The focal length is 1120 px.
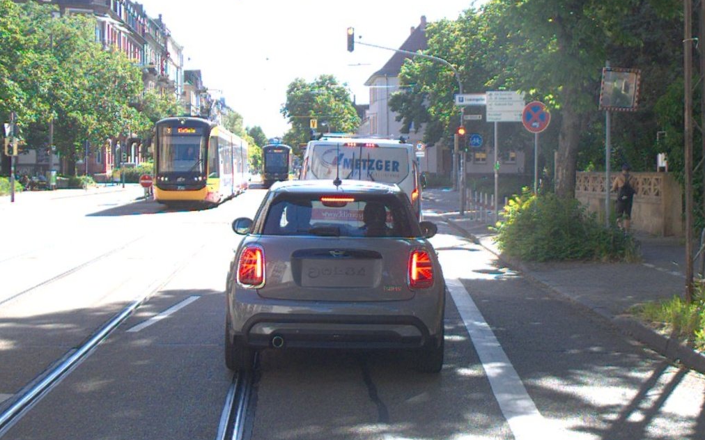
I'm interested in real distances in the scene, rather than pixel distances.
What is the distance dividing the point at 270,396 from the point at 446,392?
1279 millimetres

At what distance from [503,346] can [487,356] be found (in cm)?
72

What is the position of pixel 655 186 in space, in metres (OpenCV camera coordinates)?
(7.16, -0.74, 26.55)

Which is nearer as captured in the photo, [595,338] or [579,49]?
[595,338]

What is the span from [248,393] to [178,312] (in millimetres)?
4374

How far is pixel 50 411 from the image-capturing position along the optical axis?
7287 mm

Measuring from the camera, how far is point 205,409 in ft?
24.3

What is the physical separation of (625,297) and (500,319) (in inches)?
110

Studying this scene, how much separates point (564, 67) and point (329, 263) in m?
12.9

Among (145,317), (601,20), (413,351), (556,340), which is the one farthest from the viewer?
(601,20)

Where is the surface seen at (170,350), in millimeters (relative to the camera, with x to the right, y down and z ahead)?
(-1579, 1073, 9794)

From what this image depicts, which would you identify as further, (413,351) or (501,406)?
(413,351)

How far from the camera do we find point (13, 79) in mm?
66349

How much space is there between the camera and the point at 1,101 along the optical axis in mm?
62520

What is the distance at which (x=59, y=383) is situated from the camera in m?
8.45

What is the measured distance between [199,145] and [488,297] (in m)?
31.9

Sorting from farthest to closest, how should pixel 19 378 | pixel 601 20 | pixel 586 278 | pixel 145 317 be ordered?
1. pixel 601 20
2. pixel 586 278
3. pixel 145 317
4. pixel 19 378

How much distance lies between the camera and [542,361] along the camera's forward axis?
954cm

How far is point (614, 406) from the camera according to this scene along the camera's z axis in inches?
307

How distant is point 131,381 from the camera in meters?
8.28

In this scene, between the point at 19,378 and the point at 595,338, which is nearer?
the point at 19,378

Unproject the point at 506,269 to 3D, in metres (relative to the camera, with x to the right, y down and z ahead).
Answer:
(2.61, 0.80, 19.13)

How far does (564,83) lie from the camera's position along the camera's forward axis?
21.2m
